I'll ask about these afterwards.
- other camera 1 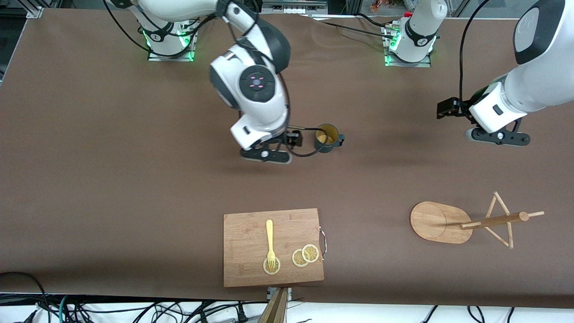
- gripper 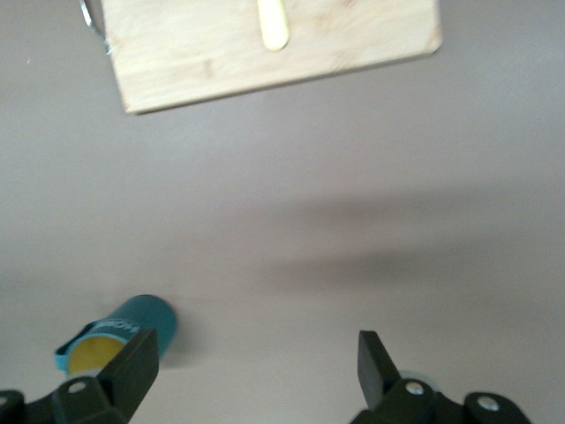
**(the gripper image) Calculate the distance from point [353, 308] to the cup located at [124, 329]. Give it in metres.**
0.255 m

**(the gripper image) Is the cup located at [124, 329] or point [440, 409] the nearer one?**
point [440, 409]

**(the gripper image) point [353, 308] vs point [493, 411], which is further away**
point [353, 308]

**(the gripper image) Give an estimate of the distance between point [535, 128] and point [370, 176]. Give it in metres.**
0.182 m

